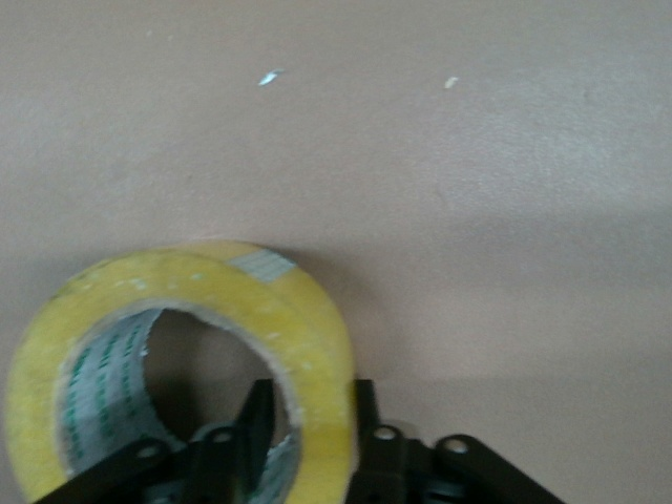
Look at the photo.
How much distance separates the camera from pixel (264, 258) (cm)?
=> 13.8 cm
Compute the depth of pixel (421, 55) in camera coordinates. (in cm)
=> 14.3 cm
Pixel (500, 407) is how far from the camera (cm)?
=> 15.2 cm
